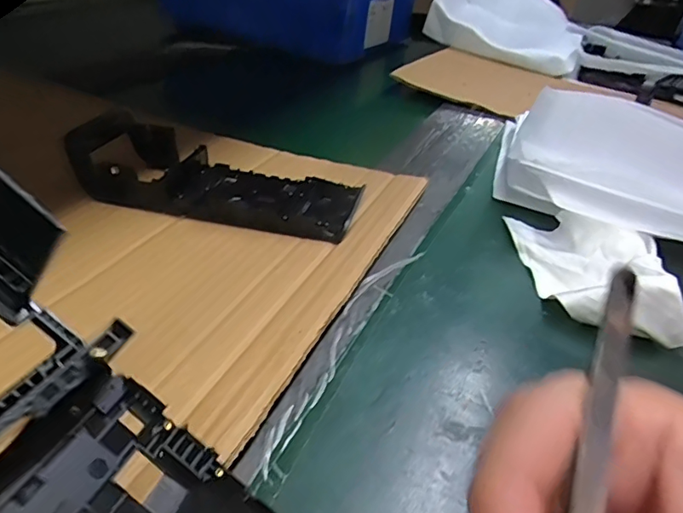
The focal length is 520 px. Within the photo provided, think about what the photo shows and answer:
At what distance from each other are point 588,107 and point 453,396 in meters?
0.259

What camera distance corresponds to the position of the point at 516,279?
1.209 feet

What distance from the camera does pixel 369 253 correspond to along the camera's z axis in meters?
0.349

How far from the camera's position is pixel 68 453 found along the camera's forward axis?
0.406 ft

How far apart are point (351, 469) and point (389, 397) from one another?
1.78 inches

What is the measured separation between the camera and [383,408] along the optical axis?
0.260m

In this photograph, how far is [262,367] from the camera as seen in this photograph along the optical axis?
0.256m

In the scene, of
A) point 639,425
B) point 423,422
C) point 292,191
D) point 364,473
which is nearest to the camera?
point 639,425

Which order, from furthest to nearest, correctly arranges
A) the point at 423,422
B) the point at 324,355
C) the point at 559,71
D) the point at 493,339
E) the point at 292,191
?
the point at 559,71
the point at 292,191
the point at 493,339
the point at 324,355
the point at 423,422

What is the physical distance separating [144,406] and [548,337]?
0.252 metres

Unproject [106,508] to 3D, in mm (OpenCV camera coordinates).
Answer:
(-56, 60, 122)

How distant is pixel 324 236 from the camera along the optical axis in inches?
14.30

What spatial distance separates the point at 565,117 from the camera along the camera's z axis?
1.360 feet

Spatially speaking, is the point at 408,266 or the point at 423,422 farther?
the point at 408,266

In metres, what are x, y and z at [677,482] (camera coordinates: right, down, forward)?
(0.075, 0.050, 0.115)

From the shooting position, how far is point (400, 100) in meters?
0.839

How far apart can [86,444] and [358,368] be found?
0.552 feet

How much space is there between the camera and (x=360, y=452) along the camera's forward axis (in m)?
0.240

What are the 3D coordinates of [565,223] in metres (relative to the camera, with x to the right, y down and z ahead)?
(0.182, -0.027, 0.421)

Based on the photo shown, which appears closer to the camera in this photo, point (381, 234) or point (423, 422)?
point (423, 422)

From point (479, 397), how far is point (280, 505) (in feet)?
0.388

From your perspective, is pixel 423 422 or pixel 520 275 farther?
pixel 520 275

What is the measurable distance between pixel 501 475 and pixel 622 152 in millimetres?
380
